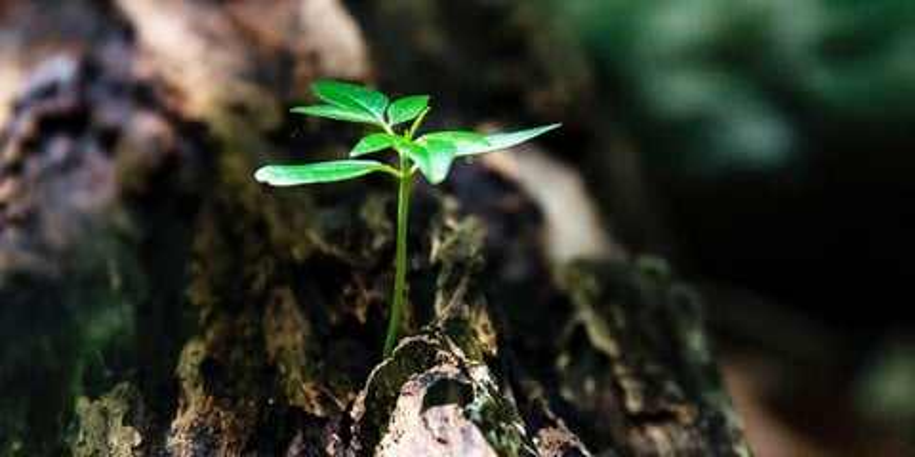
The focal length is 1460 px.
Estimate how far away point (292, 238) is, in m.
0.448
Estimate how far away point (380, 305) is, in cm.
42.1
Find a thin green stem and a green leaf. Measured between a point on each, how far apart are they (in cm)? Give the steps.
Thin green stem: pixel (399, 256), depth ≈ 35.8 cm
Green leaf: pixel (317, 172), depth ≈ 33.1 cm
Offset across the image ≈ 2.6 cm
Depth offset = 35.8 - 33.1 = 2.7 cm
Distance = √(offset across the image² + depth offset²) = √(2.6² + 2.7²) = 3.7 cm
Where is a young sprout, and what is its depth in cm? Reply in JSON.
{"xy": [406, 151], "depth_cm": 32.1}
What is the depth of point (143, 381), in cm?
40.9
